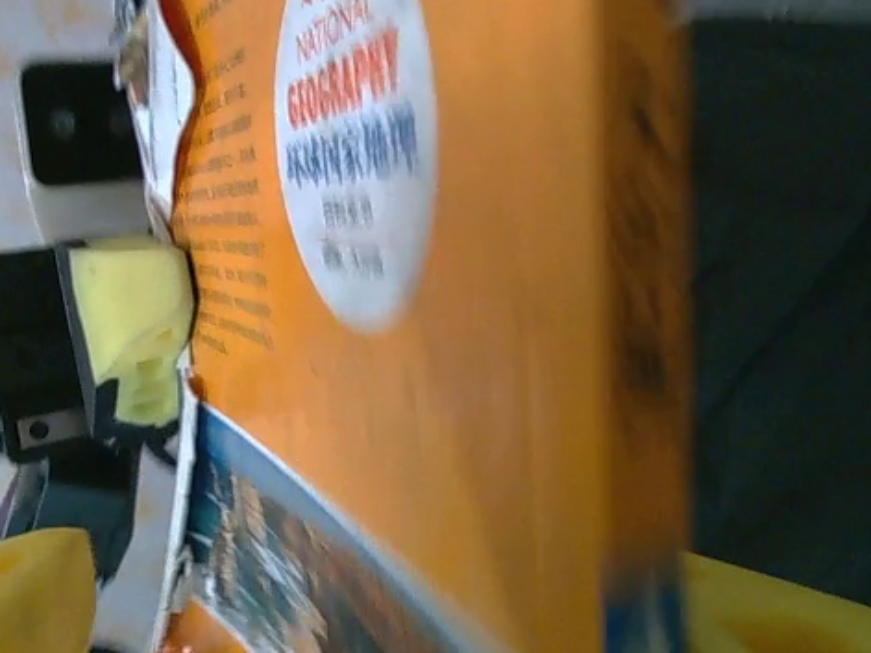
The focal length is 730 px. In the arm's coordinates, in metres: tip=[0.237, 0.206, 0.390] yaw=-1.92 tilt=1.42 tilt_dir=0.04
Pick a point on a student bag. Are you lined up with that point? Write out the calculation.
Student bag: at (807, 280)
Where the gripper would land if lowered straight down: right of the picture
Offset right in the picture ≈ -0.070 m
Offset up in the picture ≈ 0.190 m
Picture right, in the arm's axes = (cos(yaw), sin(yaw)) = (cos(-1.92), sin(-1.92)) = (-0.342, -0.940)
Picture up, in the arm's axes = (-sin(yaw), cos(yaw)) = (0.940, -0.342)
Move = offset right × picture right + offset up × picture up = -0.070 × (-0.342, -0.940) + 0.190 × (0.940, -0.342) = (0.203, 0.001) m
Target = tip + move = (0.237, 0.206) + (0.203, 0.001) = (0.440, 0.207) m
Distance to move = √(0.203² + 0.001²) = 0.203 m
Lined up (within 0.02 m)? 0.203 ≥ 0.02, so no
